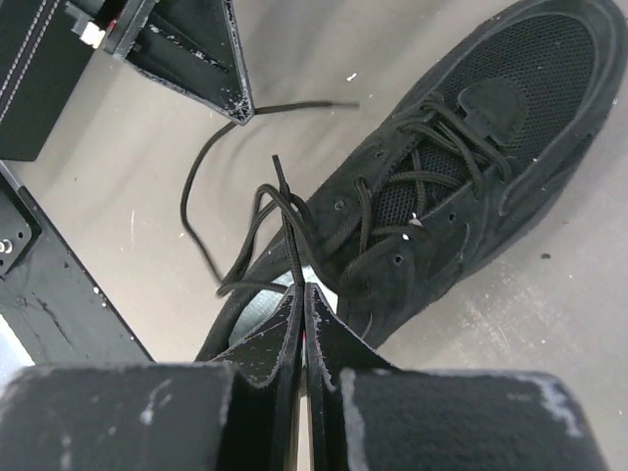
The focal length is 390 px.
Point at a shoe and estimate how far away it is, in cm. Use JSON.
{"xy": [483, 144], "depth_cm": 16.2}
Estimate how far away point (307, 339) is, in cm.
9.3
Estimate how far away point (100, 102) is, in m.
0.323
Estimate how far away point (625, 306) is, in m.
0.221
